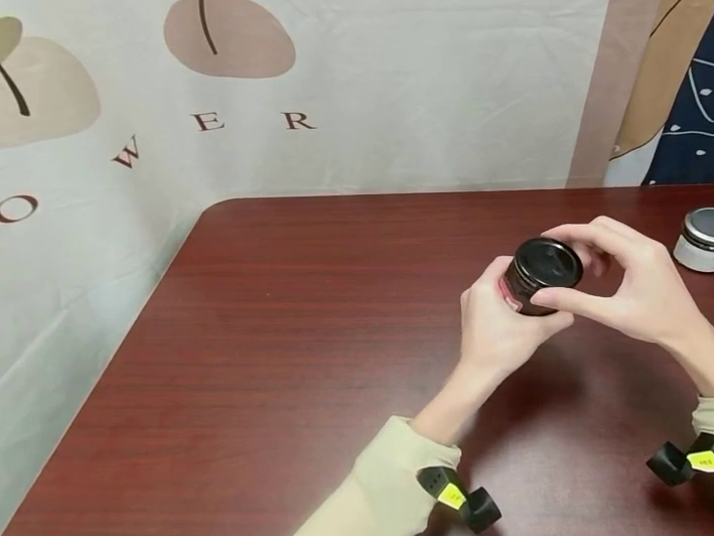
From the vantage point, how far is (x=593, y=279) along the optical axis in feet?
1.20

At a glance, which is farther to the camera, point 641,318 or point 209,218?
point 209,218

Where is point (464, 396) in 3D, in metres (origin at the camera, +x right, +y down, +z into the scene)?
(0.082, 0.109, 0.363)

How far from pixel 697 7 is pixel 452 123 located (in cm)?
30.7

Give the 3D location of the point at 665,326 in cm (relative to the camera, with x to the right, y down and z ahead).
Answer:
(22.1, 4.9, 31.0)

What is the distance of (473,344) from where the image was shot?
37.7 cm

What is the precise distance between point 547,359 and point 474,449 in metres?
0.13

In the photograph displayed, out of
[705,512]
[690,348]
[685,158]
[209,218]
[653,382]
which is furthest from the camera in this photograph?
[209,218]

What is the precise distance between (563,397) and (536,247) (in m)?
0.20

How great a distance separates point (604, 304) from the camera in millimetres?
319

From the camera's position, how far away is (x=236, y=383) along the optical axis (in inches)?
22.49

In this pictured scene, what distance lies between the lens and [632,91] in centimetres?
50.3

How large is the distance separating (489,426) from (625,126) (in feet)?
1.44

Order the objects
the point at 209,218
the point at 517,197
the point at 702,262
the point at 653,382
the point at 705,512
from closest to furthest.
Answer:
the point at 705,512 → the point at 653,382 → the point at 702,262 → the point at 517,197 → the point at 209,218

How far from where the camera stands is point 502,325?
14.54 inches

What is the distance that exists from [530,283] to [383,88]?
1.178 feet

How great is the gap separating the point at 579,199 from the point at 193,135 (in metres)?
0.55

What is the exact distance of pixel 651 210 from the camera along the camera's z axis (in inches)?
23.57

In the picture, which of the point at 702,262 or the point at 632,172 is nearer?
the point at 702,262

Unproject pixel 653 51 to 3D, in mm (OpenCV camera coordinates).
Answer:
(327, -269, 461)

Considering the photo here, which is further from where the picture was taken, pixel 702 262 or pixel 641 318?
pixel 702 262

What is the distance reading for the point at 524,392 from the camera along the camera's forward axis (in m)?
0.47

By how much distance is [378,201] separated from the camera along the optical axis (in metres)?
0.74
